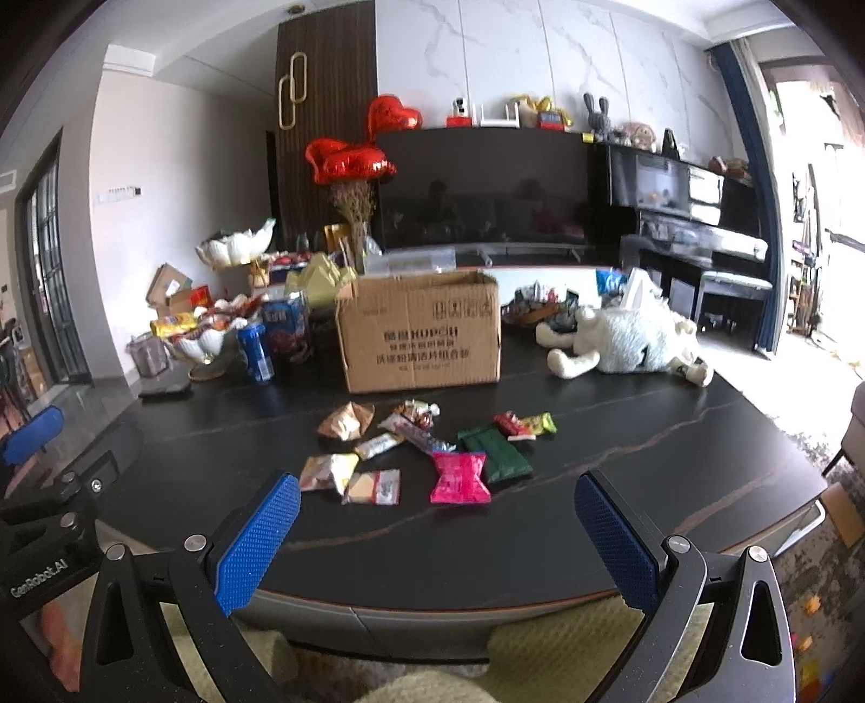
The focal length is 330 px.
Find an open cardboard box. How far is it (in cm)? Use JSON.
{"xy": [420, 336], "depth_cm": 46.4}
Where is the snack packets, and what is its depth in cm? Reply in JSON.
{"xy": [460, 478], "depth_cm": 30.5}
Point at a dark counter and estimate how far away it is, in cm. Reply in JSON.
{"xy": [620, 431], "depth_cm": 38.0}
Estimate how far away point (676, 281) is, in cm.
156.3
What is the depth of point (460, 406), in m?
0.46
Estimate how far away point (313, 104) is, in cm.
141.0
